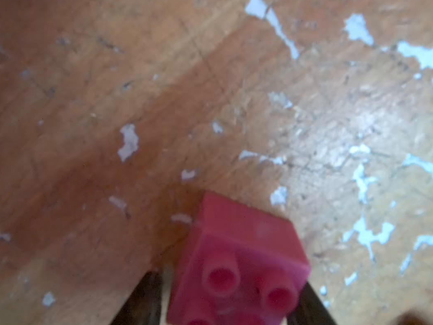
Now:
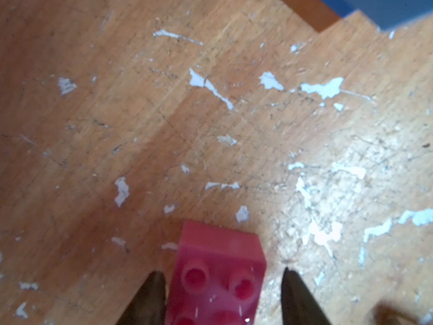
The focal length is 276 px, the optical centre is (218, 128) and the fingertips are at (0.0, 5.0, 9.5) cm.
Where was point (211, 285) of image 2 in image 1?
[239, 288]
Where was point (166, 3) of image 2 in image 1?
out of view
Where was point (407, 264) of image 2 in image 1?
out of view
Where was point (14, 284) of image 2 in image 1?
out of view
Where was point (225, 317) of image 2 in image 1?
out of view
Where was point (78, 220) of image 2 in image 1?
[67, 169]
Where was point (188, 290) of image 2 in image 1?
[209, 290]
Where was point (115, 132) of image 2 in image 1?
[127, 62]
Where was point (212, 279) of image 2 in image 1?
[243, 281]
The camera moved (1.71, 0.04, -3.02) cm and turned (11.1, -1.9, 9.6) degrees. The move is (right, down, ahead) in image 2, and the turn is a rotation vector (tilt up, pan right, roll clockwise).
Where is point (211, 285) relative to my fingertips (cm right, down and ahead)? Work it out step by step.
Match in image 1: (239, 288)
Lens distortion: small
Corrected for the turn = (239, 288) rotated by (-11.1, 1.9, -9.6) degrees = (287, 363)
Shift in y = 363 - 285 = 78 px
Pixels from centre = 363 - 128 = 235 px
Depth = (focal length × move down - pixels from centre × move ahead) / shift = (276 × 0.04 - 235 × (-3.02)) / 78 = (11.04 - (-709.7)) / 78 = 720.74 / 78 = 9.2 cm
Right of the camera ≈ -0.2 cm
Down from the camera ≈ 4.9 cm
Offset = (right, down, depth) - fingertips = (-0.2, 4.9, 9.2) - (0.0, 5.0, 9.5) = (-0.2, -0.1, -0.3) cm
Is that point where the fingertips would close? yes
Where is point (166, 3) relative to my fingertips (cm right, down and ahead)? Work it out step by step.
Match in image 1: out of view, so can't triangulate
Depth by eye ≈ 10.6 cm
Right of the camera ≈ -2.0 cm
Down from the camera ≈ -4.5 cm
Offset = (right, down, depth) - fingertips = (-2.0, -4.5, 10.6) - (0.0, 5.0, 9.5) = (-2.0, -9.5, 1.1) cm
Is that point where the fingertips would close? no
